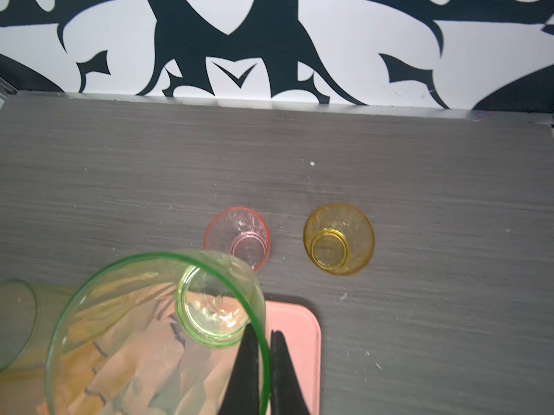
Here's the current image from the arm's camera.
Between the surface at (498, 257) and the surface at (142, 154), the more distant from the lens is the surface at (142, 154).
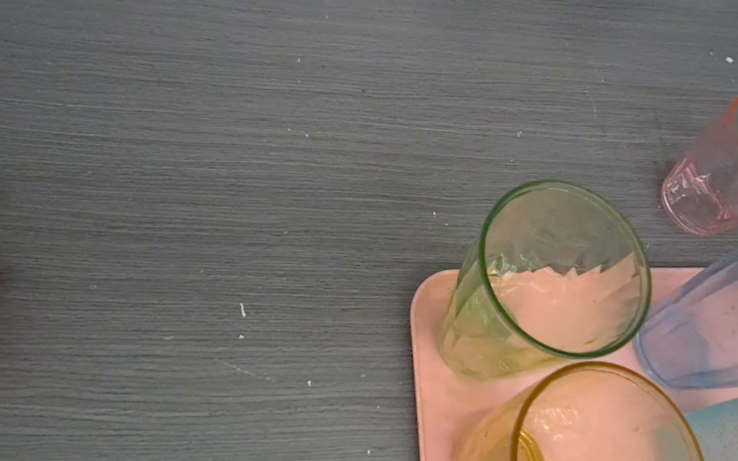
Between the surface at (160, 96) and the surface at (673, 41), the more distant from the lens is the surface at (673, 41).
